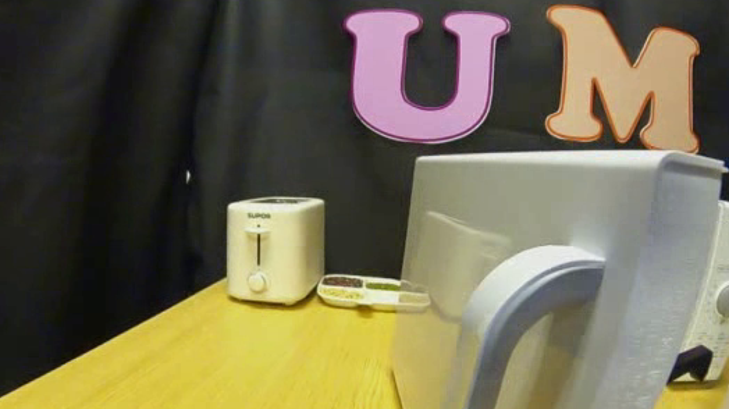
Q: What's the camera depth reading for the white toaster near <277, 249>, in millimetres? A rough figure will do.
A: around 621 mm
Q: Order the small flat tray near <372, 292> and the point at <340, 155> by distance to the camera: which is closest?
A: the small flat tray near <372, 292>
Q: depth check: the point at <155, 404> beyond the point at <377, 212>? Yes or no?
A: no
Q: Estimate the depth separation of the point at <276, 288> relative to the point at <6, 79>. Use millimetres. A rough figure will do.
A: around 213 mm
